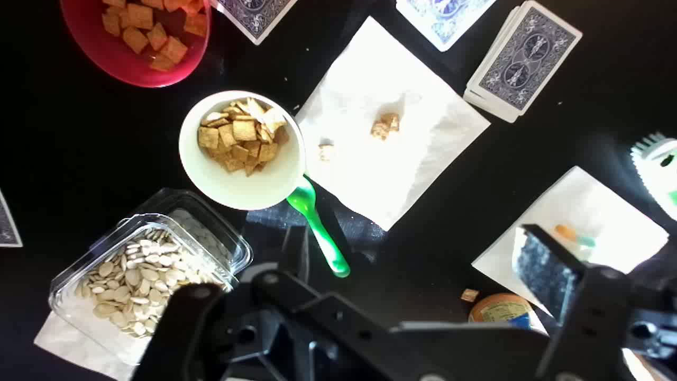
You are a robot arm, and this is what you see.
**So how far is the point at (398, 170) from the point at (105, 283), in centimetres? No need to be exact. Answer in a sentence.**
The real-world distance between the point at (398, 170) and the point at (105, 283) is approximately 35cm.

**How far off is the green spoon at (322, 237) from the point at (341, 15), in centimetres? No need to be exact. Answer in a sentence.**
A string stretched from the point at (341, 15) to the green spoon at (322, 237) would measure 24cm.

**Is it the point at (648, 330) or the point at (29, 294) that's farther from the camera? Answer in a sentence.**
Given the point at (648, 330) and the point at (29, 294), the farther one from the lens is the point at (29, 294).

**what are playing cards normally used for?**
They're used for playing card games.

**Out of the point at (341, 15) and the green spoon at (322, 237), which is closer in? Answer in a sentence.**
Comparing the point at (341, 15) with the green spoon at (322, 237), the nearer to the camera is the point at (341, 15).

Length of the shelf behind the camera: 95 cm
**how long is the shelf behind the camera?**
95 cm

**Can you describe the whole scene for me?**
A dark tabletop is seen from above, with snacks in bowls and pale seeds in a clear plastic container. Face-down cards, white napkins and a green utensil are spread around them. Dark gripper parts cover some of the bottom of the view.

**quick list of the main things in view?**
Bowls of square snacks, seeds, playing cards, napkins, green utensil

